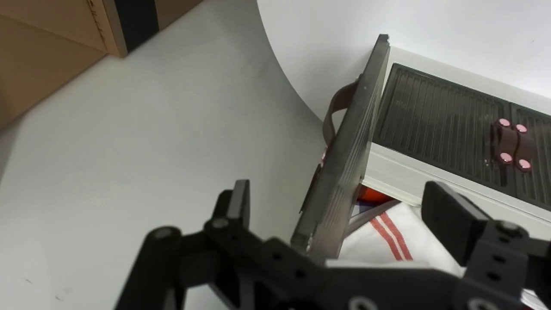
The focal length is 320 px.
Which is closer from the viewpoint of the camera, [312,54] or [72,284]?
[72,284]

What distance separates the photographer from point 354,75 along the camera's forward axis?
658mm

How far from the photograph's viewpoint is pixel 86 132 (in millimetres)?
766

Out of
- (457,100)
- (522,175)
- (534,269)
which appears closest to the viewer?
(534,269)

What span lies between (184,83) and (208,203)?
40.9cm

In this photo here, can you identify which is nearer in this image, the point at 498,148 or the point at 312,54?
the point at 498,148

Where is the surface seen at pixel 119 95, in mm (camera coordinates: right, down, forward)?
(-423, -163, 860)

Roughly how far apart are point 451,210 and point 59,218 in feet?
2.325

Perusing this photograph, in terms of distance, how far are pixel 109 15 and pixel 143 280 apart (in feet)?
2.998

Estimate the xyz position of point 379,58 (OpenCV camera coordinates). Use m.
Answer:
(0.079, -0.073, 0.238)

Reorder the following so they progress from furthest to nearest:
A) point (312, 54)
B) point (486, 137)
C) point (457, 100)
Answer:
point (312, 54) > point (457, 100) > point (486, 137)

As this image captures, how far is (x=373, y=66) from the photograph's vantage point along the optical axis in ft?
0.754

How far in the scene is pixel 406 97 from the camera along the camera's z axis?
1.661ft

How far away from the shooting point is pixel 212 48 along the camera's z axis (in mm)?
1046

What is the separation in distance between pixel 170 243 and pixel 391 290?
2.72 inches

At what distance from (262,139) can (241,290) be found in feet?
2.386

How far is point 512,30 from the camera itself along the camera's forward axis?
0.490m

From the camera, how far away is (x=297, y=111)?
0.899m

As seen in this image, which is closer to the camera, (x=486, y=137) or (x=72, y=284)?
(x=486, y=137)

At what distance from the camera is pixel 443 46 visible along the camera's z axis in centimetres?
54.8

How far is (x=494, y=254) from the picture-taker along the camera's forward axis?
0.093 m

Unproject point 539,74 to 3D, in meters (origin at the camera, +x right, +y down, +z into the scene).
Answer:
(0.431, -0.131, 0.516)

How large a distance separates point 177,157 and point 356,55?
460mm
